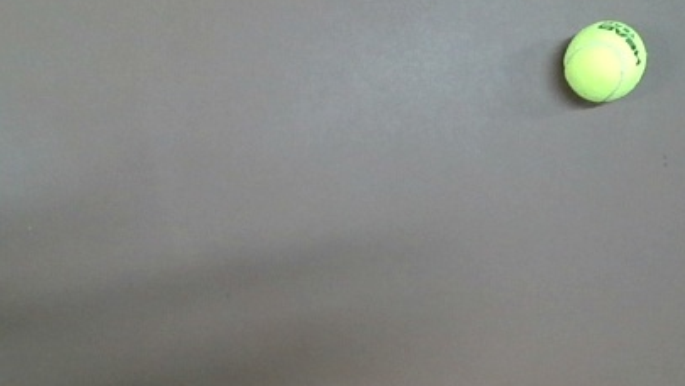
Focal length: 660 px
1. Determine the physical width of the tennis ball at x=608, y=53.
About 6.5 centimetres.
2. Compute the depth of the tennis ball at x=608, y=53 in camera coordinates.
About 53.8 centimetres.
